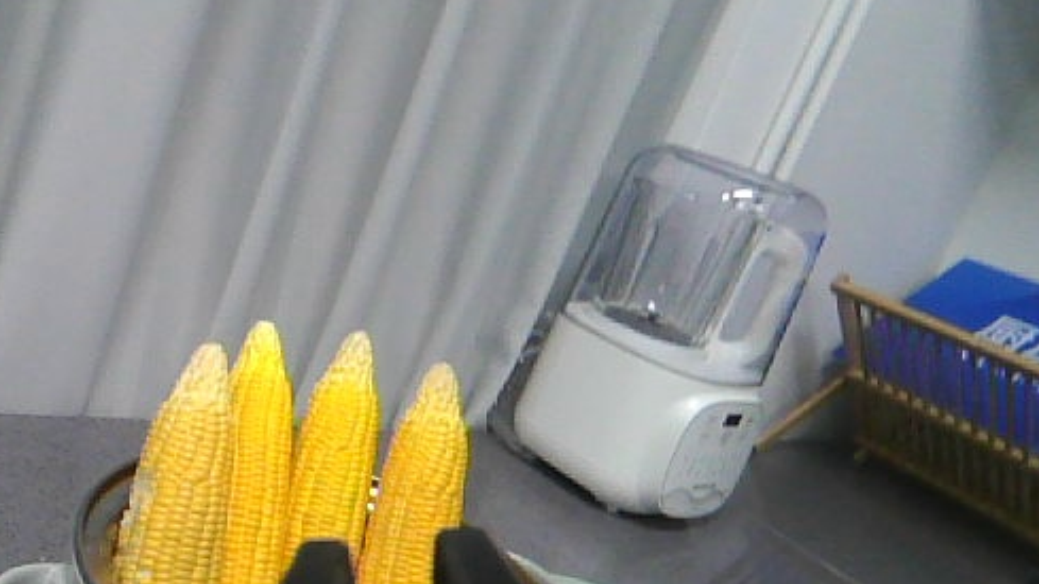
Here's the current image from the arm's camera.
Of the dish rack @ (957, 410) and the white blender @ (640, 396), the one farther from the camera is the dish rack.
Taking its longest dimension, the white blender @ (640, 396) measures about 36.0cm.
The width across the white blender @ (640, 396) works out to 20.9cm.
